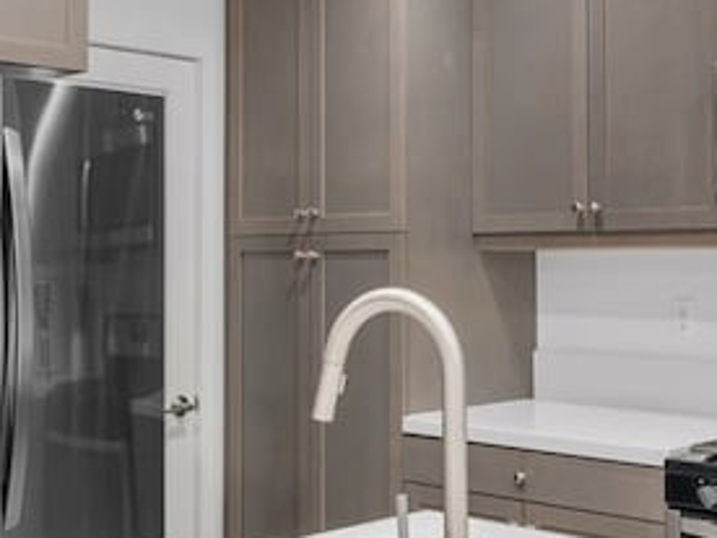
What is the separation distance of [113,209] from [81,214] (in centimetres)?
8

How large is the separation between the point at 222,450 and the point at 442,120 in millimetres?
1305

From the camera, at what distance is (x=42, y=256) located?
2549 millimetres

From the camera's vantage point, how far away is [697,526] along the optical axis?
2720mm

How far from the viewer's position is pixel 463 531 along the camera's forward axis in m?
1.37

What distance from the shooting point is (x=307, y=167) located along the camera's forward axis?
3.66m

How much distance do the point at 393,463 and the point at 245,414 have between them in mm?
654

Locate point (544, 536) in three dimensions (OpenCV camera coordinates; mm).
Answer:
(291, 419, 1879)

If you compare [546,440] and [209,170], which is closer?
[546,440]

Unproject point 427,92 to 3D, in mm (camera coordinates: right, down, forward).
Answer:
(199, -509, 3463)

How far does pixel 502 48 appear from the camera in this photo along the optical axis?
3526 mm

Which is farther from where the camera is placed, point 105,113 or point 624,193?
point 624,193

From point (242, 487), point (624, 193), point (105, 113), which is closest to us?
point (105, 113)

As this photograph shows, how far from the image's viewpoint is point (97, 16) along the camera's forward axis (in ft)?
11.9

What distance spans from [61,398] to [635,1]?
1821 millimetres

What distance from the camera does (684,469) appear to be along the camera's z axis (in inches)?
109

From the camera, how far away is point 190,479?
3856 millimetres

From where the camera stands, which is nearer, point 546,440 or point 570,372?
point 546,440

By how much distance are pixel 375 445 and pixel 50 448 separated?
1145mm

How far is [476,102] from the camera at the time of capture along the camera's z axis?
3.59m

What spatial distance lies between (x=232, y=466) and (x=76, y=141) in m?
1.57

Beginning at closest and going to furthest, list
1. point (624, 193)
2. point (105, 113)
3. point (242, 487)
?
point (105, 113), point (624, 193), point (242, 487)

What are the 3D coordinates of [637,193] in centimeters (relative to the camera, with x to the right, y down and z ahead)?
(75, -20, 321)
